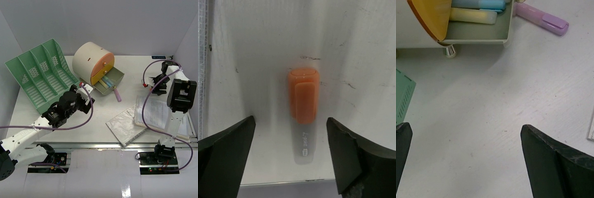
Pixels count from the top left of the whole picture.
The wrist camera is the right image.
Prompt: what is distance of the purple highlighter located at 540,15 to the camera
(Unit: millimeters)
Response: 363 millimeters

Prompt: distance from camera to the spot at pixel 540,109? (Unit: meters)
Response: 0.329 meters

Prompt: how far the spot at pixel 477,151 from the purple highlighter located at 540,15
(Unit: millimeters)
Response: 256 millimeters

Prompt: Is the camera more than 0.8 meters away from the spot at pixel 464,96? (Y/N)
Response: N

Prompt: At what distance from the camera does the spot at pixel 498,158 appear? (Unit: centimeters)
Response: 31.4 centimeters

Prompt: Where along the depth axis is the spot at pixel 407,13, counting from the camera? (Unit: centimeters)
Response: 21.7 centimeters

